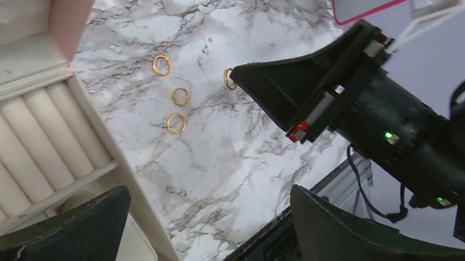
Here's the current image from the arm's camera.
The box @ x=15, y=36 sits, compared with the marble @ x=218, y=171, to the left in the photo.
Looking at the image, the marble @ x=218, y=171 is positioned relative to the box @ x=15, y=36 in this vertical direction: down.
Along the camera's depth axis, the box @ x=15, y=36 relative to the marble @ x=218, y=171 is closer.
